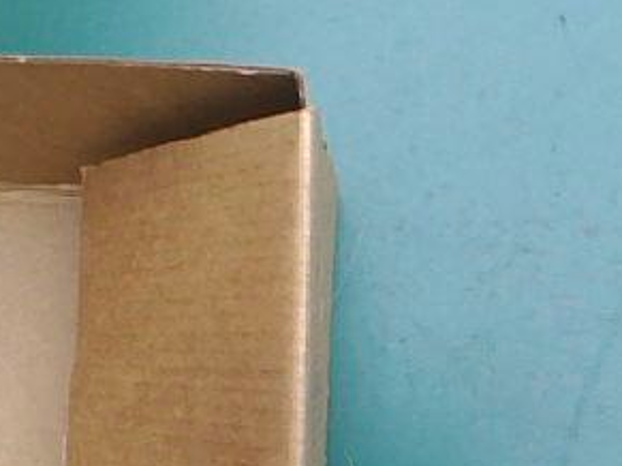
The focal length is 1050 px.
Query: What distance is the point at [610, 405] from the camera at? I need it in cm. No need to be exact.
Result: 33 centimeters
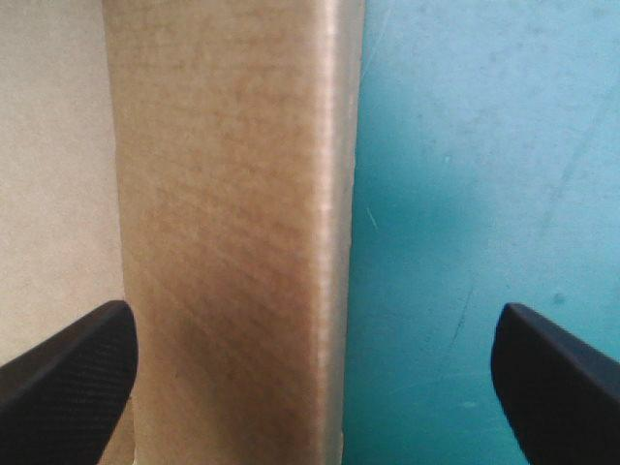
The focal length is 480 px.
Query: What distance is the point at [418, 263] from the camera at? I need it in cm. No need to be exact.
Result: 19 centimeters
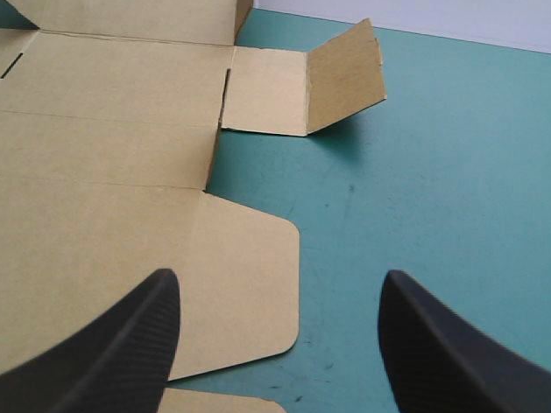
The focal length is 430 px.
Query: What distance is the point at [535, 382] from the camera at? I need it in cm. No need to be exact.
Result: 7 centimeters
